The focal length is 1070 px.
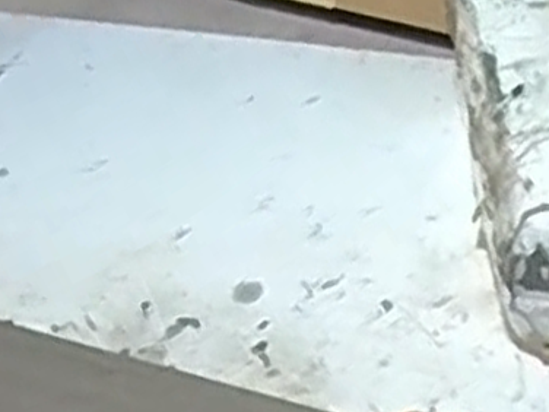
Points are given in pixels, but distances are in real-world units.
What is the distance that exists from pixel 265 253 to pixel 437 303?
102 mm

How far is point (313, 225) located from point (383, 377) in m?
0.116

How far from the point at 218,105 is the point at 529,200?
30.4cm

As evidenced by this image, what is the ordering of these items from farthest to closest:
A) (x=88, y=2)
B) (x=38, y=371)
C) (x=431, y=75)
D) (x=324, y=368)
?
(x=88, y=2)
(x=431, y=75)
(x=324, y=368)
(x=38, y=371)

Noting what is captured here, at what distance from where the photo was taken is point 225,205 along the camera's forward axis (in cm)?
64.0

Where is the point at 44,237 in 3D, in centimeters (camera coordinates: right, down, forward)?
(-14.0, 1.9, 65.3)

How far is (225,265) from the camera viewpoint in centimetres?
59.7

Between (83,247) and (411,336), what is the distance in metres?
0.207

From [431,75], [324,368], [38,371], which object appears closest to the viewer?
[38,371]

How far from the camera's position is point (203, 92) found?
74.0 cm

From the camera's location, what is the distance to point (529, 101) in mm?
508

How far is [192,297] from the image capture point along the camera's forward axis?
0.585 m

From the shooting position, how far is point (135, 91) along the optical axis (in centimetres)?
75.0

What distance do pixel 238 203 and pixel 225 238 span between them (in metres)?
0.035

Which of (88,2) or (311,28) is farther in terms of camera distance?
(88,2)

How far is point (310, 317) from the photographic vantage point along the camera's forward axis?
56.4 cm

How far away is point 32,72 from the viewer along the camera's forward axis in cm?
79.5

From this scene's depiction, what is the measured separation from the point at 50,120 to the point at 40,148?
0.028m

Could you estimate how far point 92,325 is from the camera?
58.1 cm

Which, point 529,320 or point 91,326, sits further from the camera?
point 91,326

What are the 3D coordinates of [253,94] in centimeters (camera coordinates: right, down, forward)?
(-1.4, -7.6, 72.8)

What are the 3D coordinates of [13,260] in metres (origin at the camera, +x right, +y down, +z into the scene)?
(-0.156, 0.033, 0.645)

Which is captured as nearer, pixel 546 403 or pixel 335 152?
pixel 546 403
